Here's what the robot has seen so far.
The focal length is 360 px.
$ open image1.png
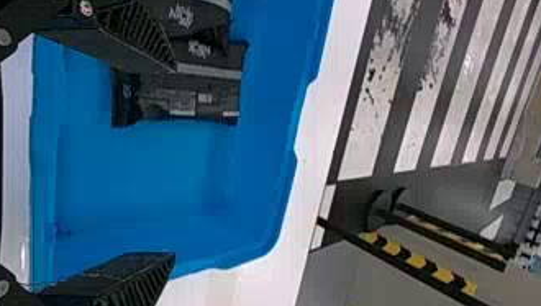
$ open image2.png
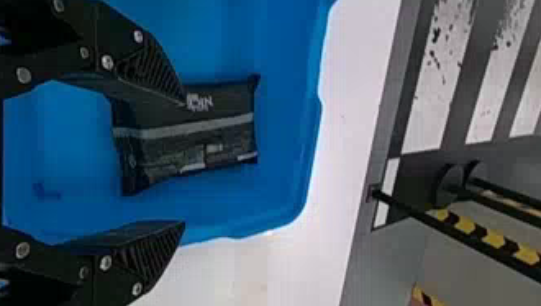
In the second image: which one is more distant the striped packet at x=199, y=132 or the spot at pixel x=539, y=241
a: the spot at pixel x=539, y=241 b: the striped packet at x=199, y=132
a
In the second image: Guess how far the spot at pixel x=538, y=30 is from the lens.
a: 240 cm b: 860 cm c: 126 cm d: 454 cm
a
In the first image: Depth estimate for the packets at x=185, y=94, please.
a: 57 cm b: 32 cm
b
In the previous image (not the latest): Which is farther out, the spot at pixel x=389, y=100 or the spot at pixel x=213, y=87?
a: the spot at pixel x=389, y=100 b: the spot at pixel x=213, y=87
a
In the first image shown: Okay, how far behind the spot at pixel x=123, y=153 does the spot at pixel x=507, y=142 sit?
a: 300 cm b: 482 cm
b
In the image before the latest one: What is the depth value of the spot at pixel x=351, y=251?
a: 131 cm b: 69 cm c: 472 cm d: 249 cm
d
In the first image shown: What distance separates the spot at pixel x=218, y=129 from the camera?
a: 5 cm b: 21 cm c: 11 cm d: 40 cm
d
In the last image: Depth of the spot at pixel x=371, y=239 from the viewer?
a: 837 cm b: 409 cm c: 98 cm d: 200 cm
d
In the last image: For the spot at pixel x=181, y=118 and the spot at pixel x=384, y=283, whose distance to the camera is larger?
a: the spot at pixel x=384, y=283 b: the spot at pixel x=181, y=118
a
